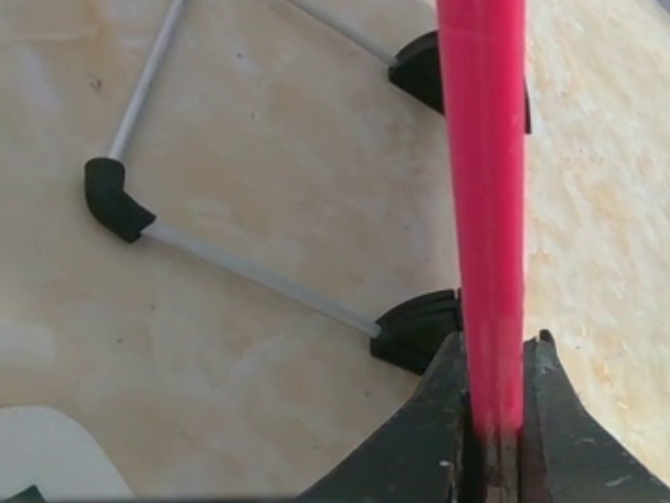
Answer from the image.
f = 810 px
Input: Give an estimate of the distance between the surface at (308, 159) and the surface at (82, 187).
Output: Straight line: 89 mm.
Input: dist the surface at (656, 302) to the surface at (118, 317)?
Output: I'd say 296 mm.
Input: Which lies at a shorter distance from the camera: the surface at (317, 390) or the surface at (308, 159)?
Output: Pretty sure it's the surface at (317, 390).
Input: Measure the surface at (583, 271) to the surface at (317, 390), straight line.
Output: It comes to 187 mm.
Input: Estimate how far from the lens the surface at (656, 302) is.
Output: Maybe 417 mm.
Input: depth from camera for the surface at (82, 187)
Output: 248 mm or so.
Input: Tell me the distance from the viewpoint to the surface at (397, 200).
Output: Roughly 329 mm from the viewpoint.
